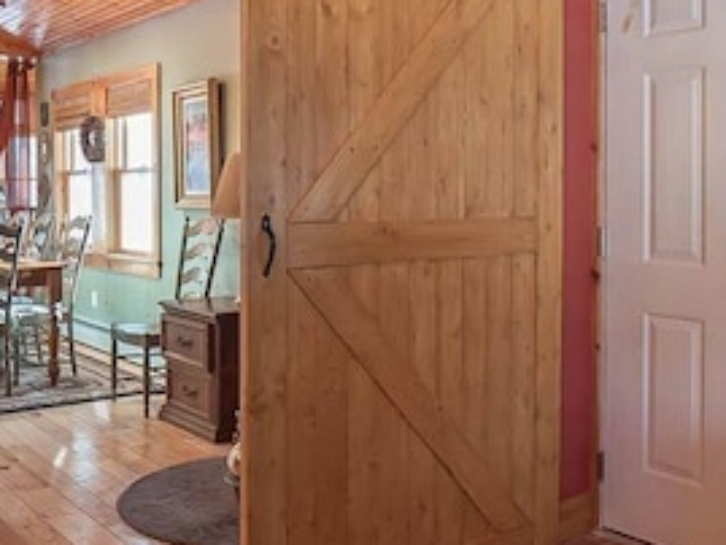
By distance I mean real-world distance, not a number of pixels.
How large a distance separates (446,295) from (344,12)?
93cm

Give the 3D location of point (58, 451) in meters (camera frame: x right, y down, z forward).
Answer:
(-1.44, 0.84, 4.40)

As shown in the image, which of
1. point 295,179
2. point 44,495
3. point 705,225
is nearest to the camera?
point 295,179

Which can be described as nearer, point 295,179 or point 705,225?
point 295,179

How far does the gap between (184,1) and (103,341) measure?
9.28 ft

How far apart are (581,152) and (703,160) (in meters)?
0.44

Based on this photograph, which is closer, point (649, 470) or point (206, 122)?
point (649, 470)

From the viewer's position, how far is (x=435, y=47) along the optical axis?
2.80m

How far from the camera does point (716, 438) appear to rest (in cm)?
306

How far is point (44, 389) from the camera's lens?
18.5 feet

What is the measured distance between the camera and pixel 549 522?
10.7ft

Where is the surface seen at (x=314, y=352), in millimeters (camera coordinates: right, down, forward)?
(-138, 219, 2612)

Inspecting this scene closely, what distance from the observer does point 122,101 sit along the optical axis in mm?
6784

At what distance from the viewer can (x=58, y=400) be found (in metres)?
5.38

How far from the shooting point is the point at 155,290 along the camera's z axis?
6.52 m

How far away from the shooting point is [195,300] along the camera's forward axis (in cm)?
489

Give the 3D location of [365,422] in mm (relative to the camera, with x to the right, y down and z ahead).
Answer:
(7, 434, 2742)

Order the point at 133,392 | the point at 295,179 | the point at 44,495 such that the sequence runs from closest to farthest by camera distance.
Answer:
the point at 295,179 < the point at 44,495 < the point at 133,392

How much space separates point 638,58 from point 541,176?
54 centimetres

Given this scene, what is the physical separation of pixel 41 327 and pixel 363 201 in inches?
161

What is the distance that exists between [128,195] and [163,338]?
2.27 m

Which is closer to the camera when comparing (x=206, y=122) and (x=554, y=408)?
(x=554, y=408)

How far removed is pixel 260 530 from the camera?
2.54m
